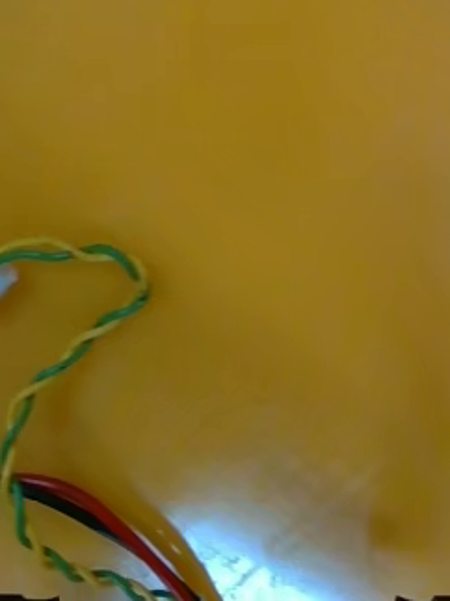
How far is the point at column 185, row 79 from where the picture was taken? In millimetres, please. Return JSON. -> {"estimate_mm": 89}
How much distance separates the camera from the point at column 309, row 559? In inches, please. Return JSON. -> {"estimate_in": 4.6}
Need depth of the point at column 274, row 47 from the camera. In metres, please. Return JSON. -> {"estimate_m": 0.087}
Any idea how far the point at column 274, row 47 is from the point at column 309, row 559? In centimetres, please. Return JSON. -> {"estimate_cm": 7.7}
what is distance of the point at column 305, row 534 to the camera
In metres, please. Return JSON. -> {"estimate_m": 0.115}
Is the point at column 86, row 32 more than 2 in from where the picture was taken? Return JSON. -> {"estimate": true}
